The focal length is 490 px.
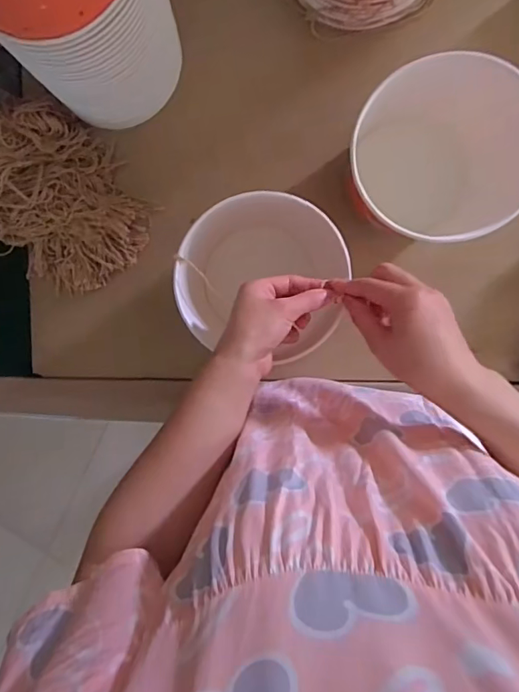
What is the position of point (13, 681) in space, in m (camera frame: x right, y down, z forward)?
(-0.151, 0.198, 0.288)

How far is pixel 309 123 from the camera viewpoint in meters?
0.59

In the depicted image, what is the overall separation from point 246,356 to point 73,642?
22.9 cm

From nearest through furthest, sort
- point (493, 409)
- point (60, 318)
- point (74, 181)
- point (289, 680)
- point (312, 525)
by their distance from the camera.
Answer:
point (289, 680) → point (312, 525) → point (493, 409) → point (74, 181) → point (60, 318)

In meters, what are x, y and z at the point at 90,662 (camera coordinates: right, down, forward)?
(-0.095, 0.168, 0.267)

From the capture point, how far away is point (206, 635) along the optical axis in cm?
25.7

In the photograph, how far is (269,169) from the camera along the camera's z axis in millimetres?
606

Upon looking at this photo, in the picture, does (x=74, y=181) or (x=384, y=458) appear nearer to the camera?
(x=384, y=458)

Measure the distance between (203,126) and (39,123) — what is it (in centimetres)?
19.5

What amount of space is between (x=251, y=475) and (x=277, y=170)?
400 mm

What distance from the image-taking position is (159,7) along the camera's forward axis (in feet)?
1.50

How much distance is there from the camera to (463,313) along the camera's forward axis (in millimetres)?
619

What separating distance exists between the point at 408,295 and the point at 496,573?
7.70 inches

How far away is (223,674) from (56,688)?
0.301 feet

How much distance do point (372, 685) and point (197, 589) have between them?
0.318 ft

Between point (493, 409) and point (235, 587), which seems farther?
point (493, 409)

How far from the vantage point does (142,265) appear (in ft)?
1.93

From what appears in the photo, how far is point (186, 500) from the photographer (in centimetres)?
40.7

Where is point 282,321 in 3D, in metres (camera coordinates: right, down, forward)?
(0.014, -0.025, 0.429)

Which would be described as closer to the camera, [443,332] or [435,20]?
[443,332]

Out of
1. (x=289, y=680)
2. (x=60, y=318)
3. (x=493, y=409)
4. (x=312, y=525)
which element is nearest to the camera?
(x=289, y=680)

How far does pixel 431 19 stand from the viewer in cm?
55.5

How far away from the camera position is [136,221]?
1.879ft
